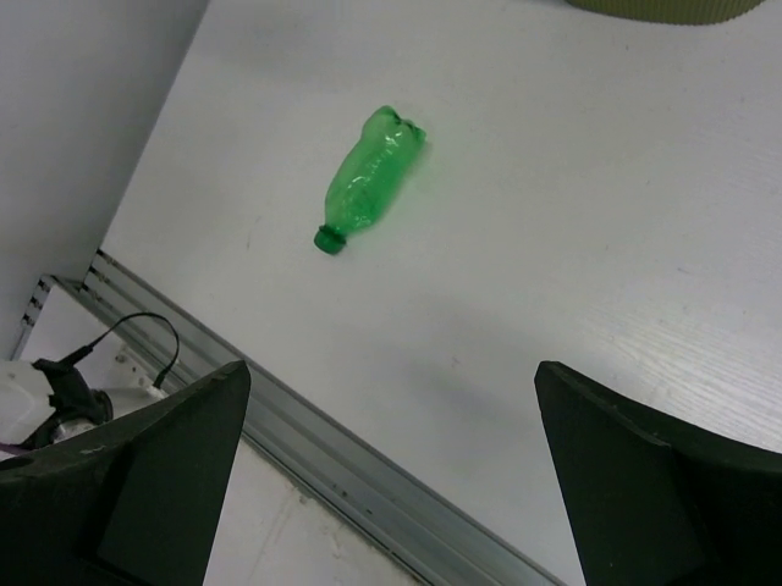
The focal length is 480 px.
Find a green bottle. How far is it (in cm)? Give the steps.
Location: (362, 189)
Opposite edges: (326, 251), (402, 120)
Apparent size = sqrt((402 - 326)**2 + (251 - 120)**2) = 151 px
Real size ~ 15.2 cm
Distance from the camera = focal length * real size / apparent size = 480 * 15.2 / 151 = 48.3 cm
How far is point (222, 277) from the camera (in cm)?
59.3
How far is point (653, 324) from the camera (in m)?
0.390
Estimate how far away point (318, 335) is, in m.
0.521
